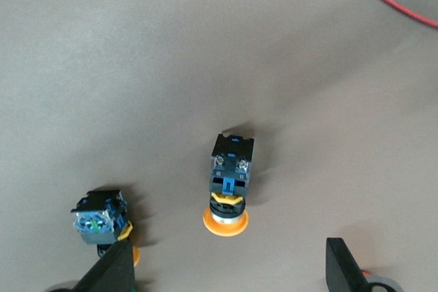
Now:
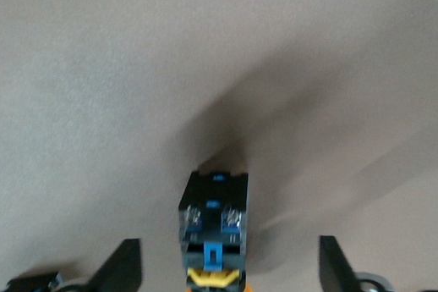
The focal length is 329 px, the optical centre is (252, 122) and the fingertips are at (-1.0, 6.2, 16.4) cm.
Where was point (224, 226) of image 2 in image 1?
[237, 168]
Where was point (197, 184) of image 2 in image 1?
[222, 142]
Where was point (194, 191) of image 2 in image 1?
[220, 146]
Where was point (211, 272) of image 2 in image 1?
[226, 196]
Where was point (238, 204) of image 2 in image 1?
[246, 157]
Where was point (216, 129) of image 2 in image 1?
[236, 110]
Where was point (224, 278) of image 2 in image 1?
[233, 200]
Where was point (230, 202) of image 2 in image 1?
[242, 155]
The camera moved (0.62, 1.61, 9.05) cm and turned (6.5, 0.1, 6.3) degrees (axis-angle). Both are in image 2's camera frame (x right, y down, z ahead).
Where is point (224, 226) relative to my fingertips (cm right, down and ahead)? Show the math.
In image 1: (237, 168)
Lens distortion: small
Corrected for the turn = (237, 168) rotated by (-6.5, -0.1, -6.3) degrees = (243, 208)
Disparity in x = 243 - 224 = 19 px
Pixels from centre = 243 - 252 = -9 px
Depth = (focal length · move right - pixels from centre · move ahead) / disparity = (329 · 0.62 - (-9) · 9.05) / 19 = (203.98 - (-81.45)) / 19 = 285.43 / 19 = 15.0 cm
Right of the camera = (x - centre x) · depth / focal length = (224 - 252) · 15.0 / 329 = -1.3 cm
Down from the camera = (y - centre y) · depth / focal length = (226 - 122) · 15.0 / 329 = 4.7 cm
From the fingertips = (right, down, depth) - fingertips = (-1.3, 4.7, 15.0) - (-1.0, 6.2, 16.4) = (-0.3, -1.5, -1.4) cm
Between the fingers? maybe
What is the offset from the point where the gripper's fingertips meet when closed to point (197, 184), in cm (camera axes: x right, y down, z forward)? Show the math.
In image 1: (222, 142)
Lens distortion: small
Corrected for the turn = (222, 142) rotated by (-6.5, -0.1, -6.3) degrees = (225, 183)
Disparity in x = 225 - 197 = 28 px
Pixels from centre = 225 - 252 = -27 px
Depth = (focal length · move right - pixels from centre · move ahead) / disparity = (329 · 0.62 - (-27) · 9.05) / 28 = (203.98 - (-244.35)) / 28 = 448.33 / 28 = 16.0 cm
Right of the camera = (x - centre x) · depth / focal length = (197 - 252) · 16.0 / 329 = -2.7 cm
Down from the camera = (y - centre y) · depth / focal length = (184 - 122) · 16.0 / 329 = 3.0 cm
From the fingertips = (right, down, depth) - fingertips = (-2.7, 3.0, 16.0) - (-1.0, 6.2, 16.4) = (-1.7, -3.2, -0.4) cm
Between the fingers? no
